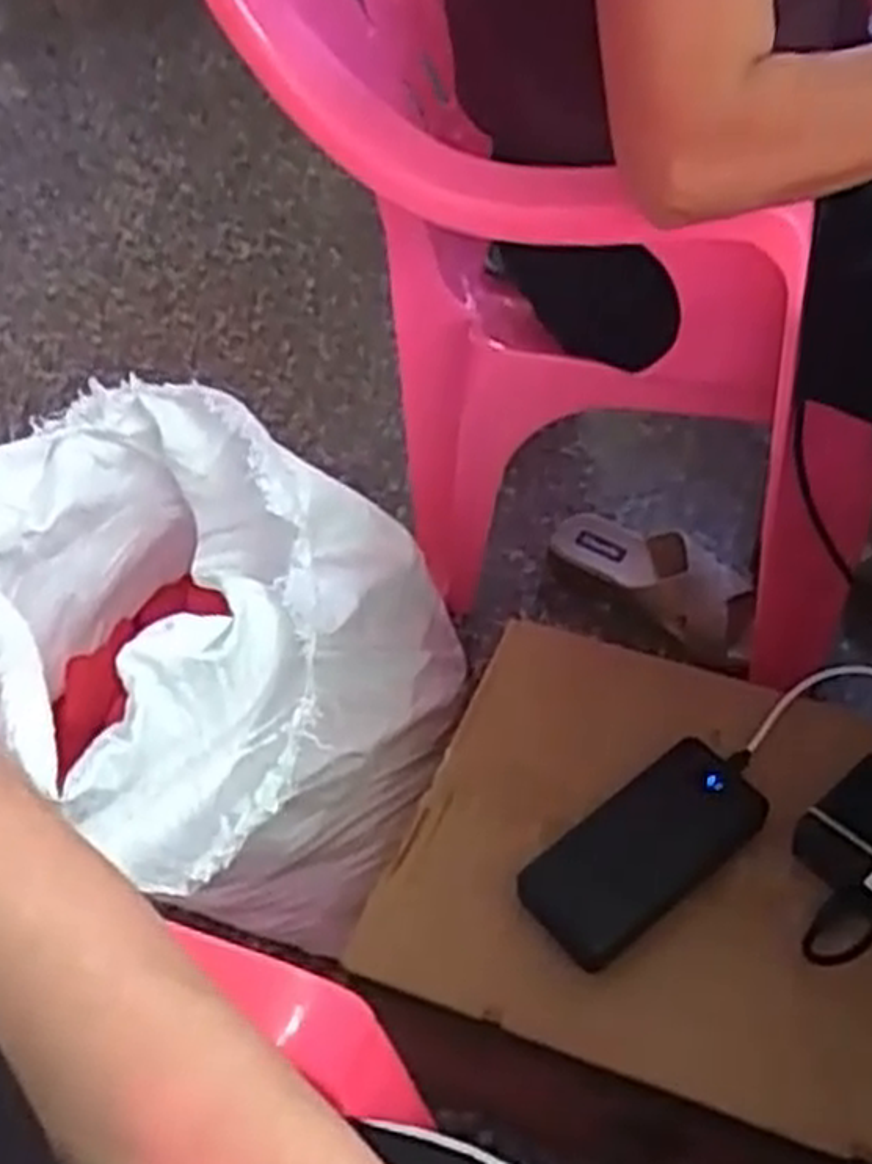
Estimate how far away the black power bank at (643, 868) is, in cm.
76.7
